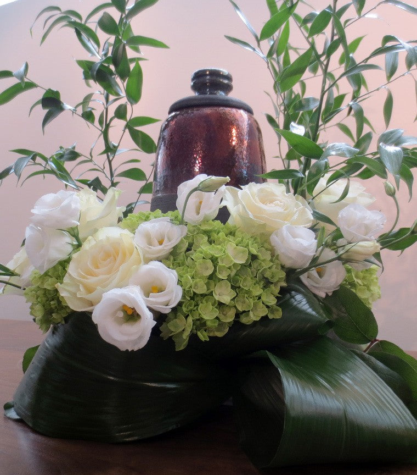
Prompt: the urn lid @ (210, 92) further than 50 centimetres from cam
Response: yes

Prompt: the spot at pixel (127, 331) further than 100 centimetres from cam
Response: no

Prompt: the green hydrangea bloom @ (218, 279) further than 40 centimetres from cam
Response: yes

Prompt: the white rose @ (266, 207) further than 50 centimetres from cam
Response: yes

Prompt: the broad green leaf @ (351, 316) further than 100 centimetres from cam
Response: no

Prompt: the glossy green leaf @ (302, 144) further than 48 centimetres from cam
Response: yes

